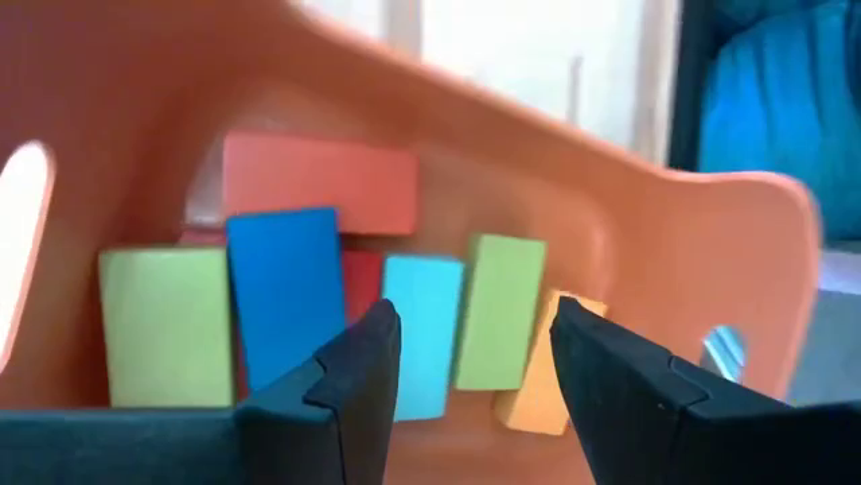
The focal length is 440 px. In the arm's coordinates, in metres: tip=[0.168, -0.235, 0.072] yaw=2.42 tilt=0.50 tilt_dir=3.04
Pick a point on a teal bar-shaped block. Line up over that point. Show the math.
Teal bar-shaped block: at (423, 278)
Where the gripper would land: (417, 297)
Offset right in the image ≈ 0.003 m
Offset up in the image ≈ 0.006 m
Image right, in the arm's axes = (cos(yaw), sin(yaw)) = (cos(2.42), sin(2.42)) = (-0.751, 0.661)
Image up, in the arm's axes = (-sin(yaw), cos(yaw)) = (-0.661, -0.751)
Move = offset right × image right + offset up × image up = 0.003 × (-0.751, 0.661) + 0.006 × (-0.661, -0.751) = (-0.006, -0.003) m
New position = tip + move = (0.168, -0.235) + (-0.006, -0.003) = (0.162, -0.238) m
Distance to move = √((-0.006)² + (-0.003)²) = 0.007 m
Lined up already (within 0.02 m)? 0.007 < 0.02, so yes
